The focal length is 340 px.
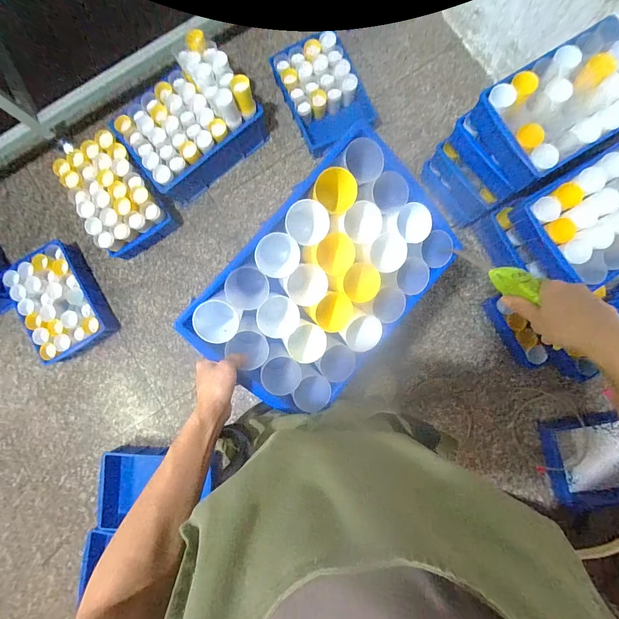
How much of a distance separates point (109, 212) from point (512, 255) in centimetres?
135.3

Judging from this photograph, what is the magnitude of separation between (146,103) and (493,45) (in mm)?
1204

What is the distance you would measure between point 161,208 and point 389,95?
0.939m

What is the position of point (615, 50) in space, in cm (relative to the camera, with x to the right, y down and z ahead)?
(73.8, -62.5, 81.0)

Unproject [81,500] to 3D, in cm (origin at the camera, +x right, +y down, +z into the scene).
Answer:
(-88.3, 73.8, 129.9)

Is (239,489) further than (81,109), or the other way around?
(81,109)

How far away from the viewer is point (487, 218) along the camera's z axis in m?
1.107

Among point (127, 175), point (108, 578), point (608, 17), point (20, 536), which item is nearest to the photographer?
point (108, 578)

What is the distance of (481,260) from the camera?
1.233 metres

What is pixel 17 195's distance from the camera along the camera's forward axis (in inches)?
52.59

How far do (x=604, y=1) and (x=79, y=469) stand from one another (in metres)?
2.163

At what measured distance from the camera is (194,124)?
1146mm

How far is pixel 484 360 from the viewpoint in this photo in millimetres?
1227

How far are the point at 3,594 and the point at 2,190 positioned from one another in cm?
154.6

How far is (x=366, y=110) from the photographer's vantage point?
122.4 centimetres

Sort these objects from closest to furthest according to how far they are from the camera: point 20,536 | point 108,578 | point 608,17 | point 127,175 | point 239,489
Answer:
point 239,489 → point 108,578 → point 608,17 → point 127,175 → point 20,536

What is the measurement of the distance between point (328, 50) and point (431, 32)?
40.9 centimetres

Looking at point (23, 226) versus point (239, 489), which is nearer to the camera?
point (239, 489)

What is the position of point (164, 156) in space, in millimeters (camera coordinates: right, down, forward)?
(-493, -519, 1141)

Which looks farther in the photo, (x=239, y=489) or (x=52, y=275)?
(x=52, y=275)

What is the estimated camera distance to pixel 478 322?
1232 millimetres

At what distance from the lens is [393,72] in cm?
126.2

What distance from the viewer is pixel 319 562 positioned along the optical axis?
176 millimetres
